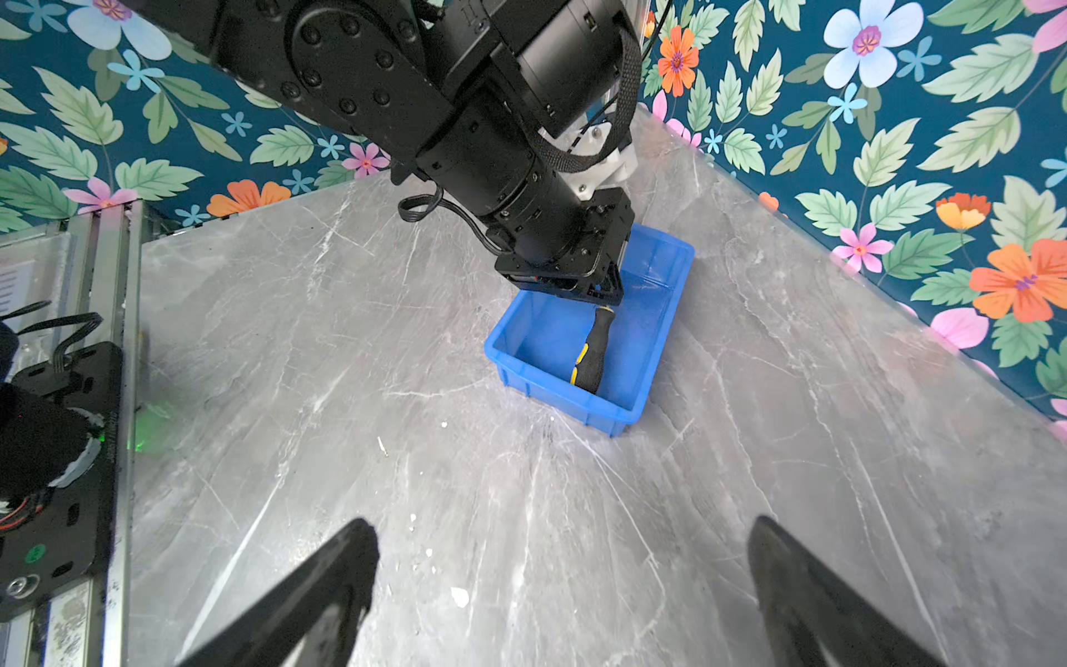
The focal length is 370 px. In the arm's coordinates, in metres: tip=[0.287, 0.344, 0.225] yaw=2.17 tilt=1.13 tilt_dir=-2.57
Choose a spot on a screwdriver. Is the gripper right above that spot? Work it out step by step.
Screwdriver: at (592, 352)
Going straight down, the gripper lands at: (538, 599)
Offset right in the picture ≈ 0.044 m
Offset up in the picture ≈ 0.166 m
Picture right, in the arm's axes = (cos(yaw), sin(yaw)) = (cos(2.17), sin(2.17)) = (-0.564, 0.826)
Picture up, in the arm's axes = (-sin(yaw), cos(yaw)) = (-0.826, -0.564)
Move = offset right × picture right + offset up × picture up = 0.044 × (-0.564, 0.826) + 0.166 × (-0.826, -0.564) = (-0.162, -0.057) m
New position = tip + move = (0.287, 0.344) + (-0.162, -0.057) = (0.125, 0.287) m
Length of the move = √((-0.162)² + (-0.057)²) = 0.172 m
Lined up (within 0.02 m)? 0.172 ≥ 0.02, so no
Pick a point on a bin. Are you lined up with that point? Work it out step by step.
Bin: at (554, 393)
Going straight down, the gripper lands at: (538, 599)
Offset right in the picture ≈ 0.010 m
Offset up in the picture ≈ 0.117 m
Picture right, in the arm's axes = (cos(yaw), sin(yaw)) = (cos(2.17), sin(2.17)) = (-0.564, 0.826)
Picture up, in the arm's axes = (-sin(yaw), cos(yaw)) = (-0.826, -0.564)
Move = offset right × picture right + offset up × picture up = 0.010 × (-0.564, 0.826) + 0.117 × (-0.826, -0.564) = (-0.102, -0.058) m
New position = tip + move = (0.287, 0.344) + (-0.102, -0.058) = (0.185, 0.286) m
Length of the move = √((-0.102)² + (-0.058)²) = 0.117 m
Lined up (within 0.02 m)? 0.117 ≥ 0.02, so no
